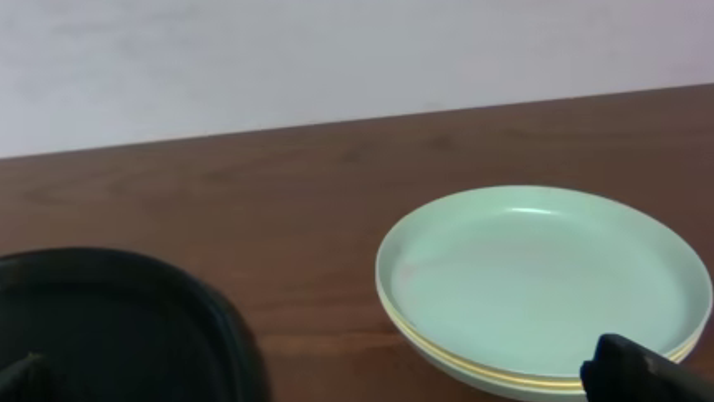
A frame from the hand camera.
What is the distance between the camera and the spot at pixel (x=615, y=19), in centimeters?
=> 58.9 cm
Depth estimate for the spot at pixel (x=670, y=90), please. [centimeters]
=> 62.9 cm
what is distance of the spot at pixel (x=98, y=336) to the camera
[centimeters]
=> 34.5 cm
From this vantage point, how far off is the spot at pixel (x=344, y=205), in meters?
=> 0.470 m
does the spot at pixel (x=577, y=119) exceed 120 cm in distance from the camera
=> No
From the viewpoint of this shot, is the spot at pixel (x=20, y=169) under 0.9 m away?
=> Yes
